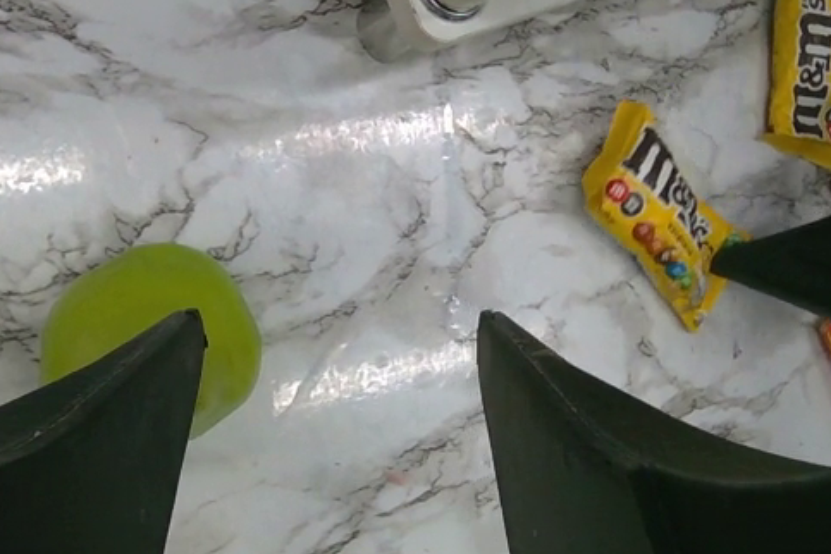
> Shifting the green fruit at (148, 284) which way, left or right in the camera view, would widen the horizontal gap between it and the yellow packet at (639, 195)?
left
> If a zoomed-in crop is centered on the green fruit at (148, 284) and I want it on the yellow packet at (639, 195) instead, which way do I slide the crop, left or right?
right
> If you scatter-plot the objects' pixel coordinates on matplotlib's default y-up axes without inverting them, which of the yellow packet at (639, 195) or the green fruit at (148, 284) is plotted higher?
the green fruit
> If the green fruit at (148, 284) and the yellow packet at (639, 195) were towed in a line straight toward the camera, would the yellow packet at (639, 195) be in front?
no
